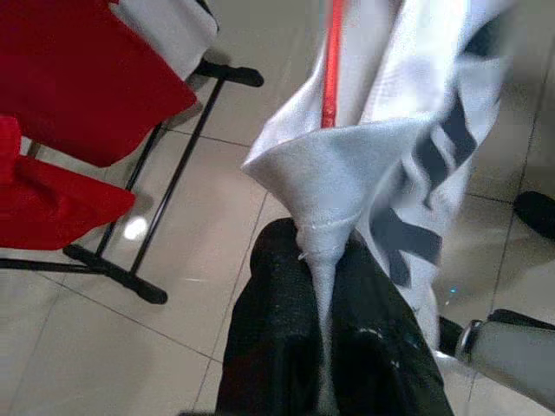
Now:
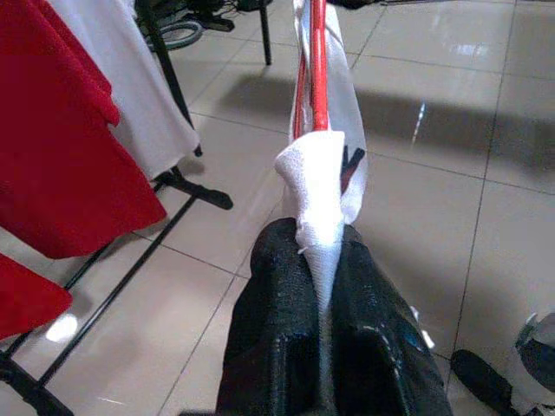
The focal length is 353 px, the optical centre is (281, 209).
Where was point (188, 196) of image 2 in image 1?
[215, 79]
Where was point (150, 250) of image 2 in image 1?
[191, 145]
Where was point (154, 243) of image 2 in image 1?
[193, 136]
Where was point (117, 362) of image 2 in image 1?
[189, 249]
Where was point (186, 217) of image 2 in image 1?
[218, 102]
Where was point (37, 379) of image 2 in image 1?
[128, 270]
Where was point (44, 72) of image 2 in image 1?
out of view
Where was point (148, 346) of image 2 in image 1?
[213, 231]
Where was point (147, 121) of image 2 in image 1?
out of view
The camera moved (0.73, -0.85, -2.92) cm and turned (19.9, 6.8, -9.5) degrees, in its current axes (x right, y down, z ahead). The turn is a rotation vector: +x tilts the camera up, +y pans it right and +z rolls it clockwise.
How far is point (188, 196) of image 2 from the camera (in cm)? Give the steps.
Same point in image 1: (215, 79)
Lens distortion: small
Corrected for the turn = (215, 79) rotated by (-19.9, -6.8, 9.5) degrees = (188, 193)
Shift in y = 193 - 196 = -3 px, too small to triangulate
Depth by eye ≈ 110.3 cm
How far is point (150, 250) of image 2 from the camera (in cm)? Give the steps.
Same point in image 1: (191, 145)
Lens distortion: small
Corrected for the turn = (191, 145) rotated by (-19.9, -6.8, 9.5) degrees = (148, 250)
Shift in x = 148 - 150 = -2 px, too small to triangulate
Depth by eye ≈ 100.9 cm
